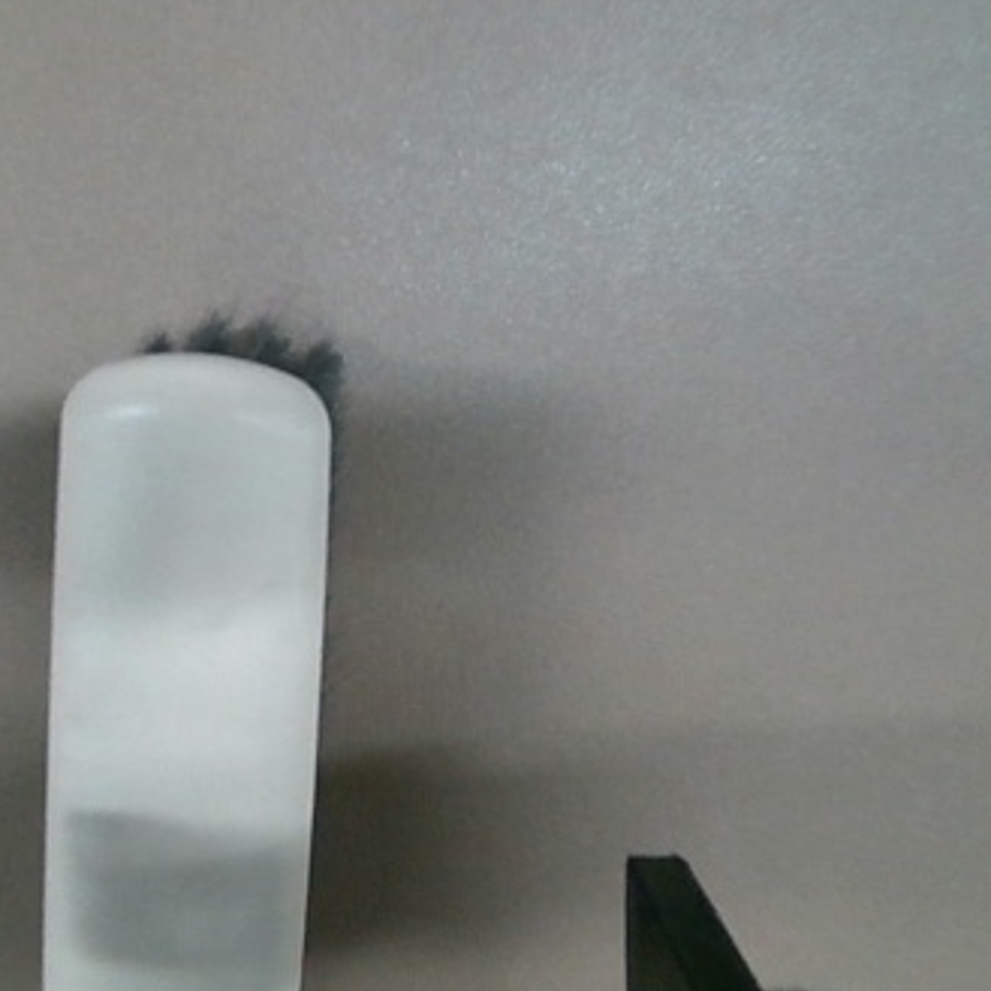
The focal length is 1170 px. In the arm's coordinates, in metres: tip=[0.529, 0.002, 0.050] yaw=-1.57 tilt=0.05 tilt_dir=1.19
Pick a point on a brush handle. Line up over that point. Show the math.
Brush handle: at (194, 459)
Spot straight below the gripper: (291, 847)
Error right in the picture ~ -0.012 m
Error up in the picture ~ 0.059 m
Picture right, in the arm's axes = (cos(yaw), sin(yaw)) = (cos(-1.57), sin(-1.57)) = (0.001, -1.000)
Picture up, in the arm's axes = (-sin(yaw), cos(yaw)) = (1.000, 0.001)
Move = error right * picture right + error up * picture up = -0.012 * (0.001, -1.000) + 0.059 * (1.000, 0.001) = (0.059, 0.012) m
Target = tip + move = (0.529, 0.002) + (0.059, 0.012) = (0.588, 0.014) m
Length of the move = sqrt(0.059**2 + 0.012**2) = 0.060 m
Lined up before moving (within 0.02 m)? 0.060 >= 0.02, so no
